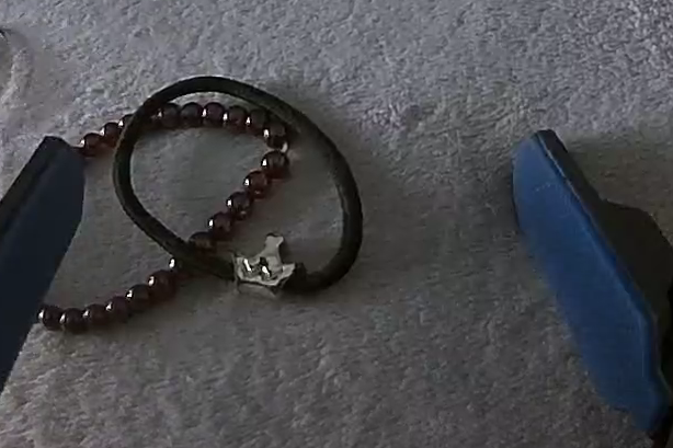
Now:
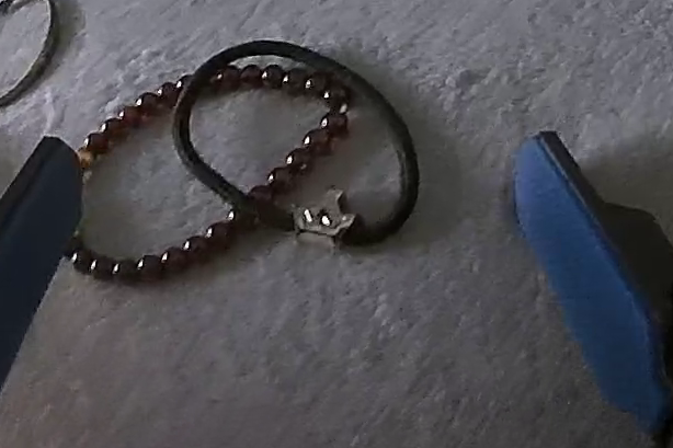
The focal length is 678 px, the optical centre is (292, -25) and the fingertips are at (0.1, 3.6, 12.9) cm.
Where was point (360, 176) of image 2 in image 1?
[300, 222]
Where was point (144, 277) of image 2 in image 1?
[89, 327]
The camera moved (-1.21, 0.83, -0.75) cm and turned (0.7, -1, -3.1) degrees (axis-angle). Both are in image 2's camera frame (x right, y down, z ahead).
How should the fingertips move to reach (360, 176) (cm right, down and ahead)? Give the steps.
In image 1: (300, 222)
Lens distortion: small
Corrected for the turn = (300, 222) rotated by (-0.7, 1, 3.1) degrees = (298, 232)
Shift in x = 298 - 360 = -62 px
Pixels from centre = 298 - 292 = 6 px
Depth = (focal length · move right - pixels from centre · move ahead) / shift = (678 · (-1.21) - 6 · (-0.75)) / (-62) = (-820.38 - (-4.5)) / (-62) = -815.88 / (-62) = 13.2 cm
Right of the camera ≈ 1.4 cm
Down from the camera ≈ 4.1 cm
Offset = (right, down, depth) - fingertips = (1.4, 4.1, 13.2) - (0.1, 3.6, 12.9) = (1.3, 0.5, 0.3) cm
Between the fingers? yes
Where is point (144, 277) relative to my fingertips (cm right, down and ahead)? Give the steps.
In image 1: (89, 327)
Lens distortion: too large to triangulate
Estimated depth ≈ 12.8 cm
Right of the camera ≈ -3.1 cm
Down from the camera ≈ 6.3 cm
Offset = (right, down, depth) - fingertips = (-3.1, 6.3, 12.8) - (0.1, 3.6, 12.9) = (-3.2, 2.7, -0.1) cm
Between the fingers? no
